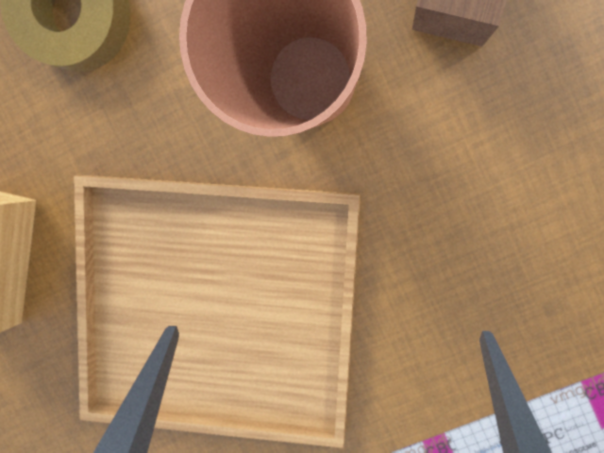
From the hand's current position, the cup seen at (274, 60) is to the left.
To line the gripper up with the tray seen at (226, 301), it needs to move 3.1 inches left.
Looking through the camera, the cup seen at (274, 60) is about 11.4 inches away.
